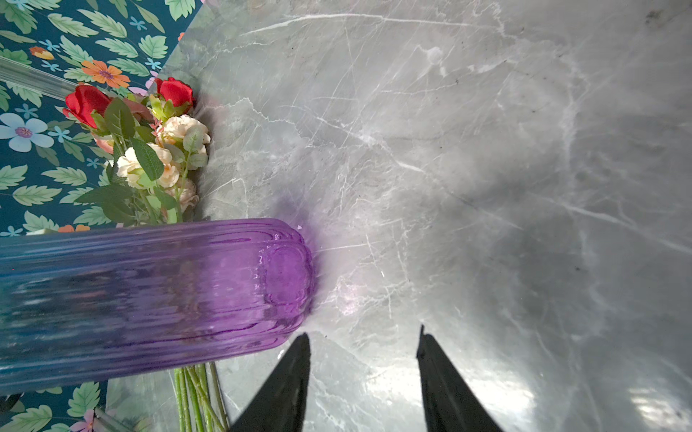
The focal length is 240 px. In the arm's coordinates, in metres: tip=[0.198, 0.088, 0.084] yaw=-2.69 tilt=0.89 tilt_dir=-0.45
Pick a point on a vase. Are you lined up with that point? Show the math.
Vase: pixel (121, 302)
Going straight down, the gripper lands at: (431, 312)
Offset right in the picture ≈ -0.149 m
Offset up in the picture ≈ 0.008 m
Picture right, in the arm's axes = (cos(yaw), sin(yaw)) = (cos(-2.69), sin(-2.69)) = (-0.900, -0.436)
Picture up, in the arm's axes = (-sin(yaw), cos(yaw)) = (0.436, -0.900)
Move = offset right × picture right + offset up × picture up = -0.149 × (-0.900, -0.436) + 0.008 × (0.436, -0.900) = (0.138, 0.058) m
Goal = tip + move = (0.198, 0.088) + (0.138, 0.058) = (0.336, 0.146) m
Distance to move = √(0.138² + 0.058²) = 0.150 m
Lined up (within 0.02 m)? 0.150 ≥ 0.02, so no
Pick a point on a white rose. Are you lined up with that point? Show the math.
White rose: pixel (171, 131)
Going straight down, the gripper lands at: (431, 312)
Offset right in the picture ≈ -0.336 m
Offset up in the picture ≈ 0.195 m
Picture right, in the arm's axes = (cos(yaw), sin(yaw)) = (cos(-2.69), sin(-2.69)) = (-0.900, -0.436)
Picture up, in the arm's axes = (-sin(yaw), cos(yaw)) = (0.436, -0.900)
Move = offset right × picture right + offset up × picture up = -0.336 × (-0.900, -0.436) + 0.195 × (0.436, -0.900) = (0.387, -0.029) m
Goal = tip + move = (0.198, 0.088) + (0.387, -0.029) = (0.585, 0.059) m
Distance to move = √(0.387² + (-0.029)²) = 0.388 m
Lined up (within 0.02 m)? 0.388 ≥ 0.02, so no
